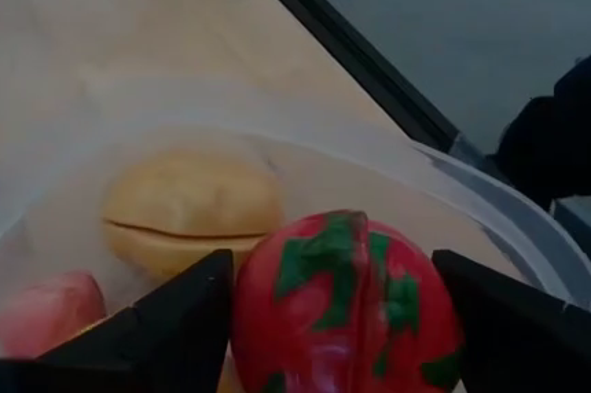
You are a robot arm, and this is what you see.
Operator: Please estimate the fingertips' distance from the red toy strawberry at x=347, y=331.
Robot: 3.6 centimetres
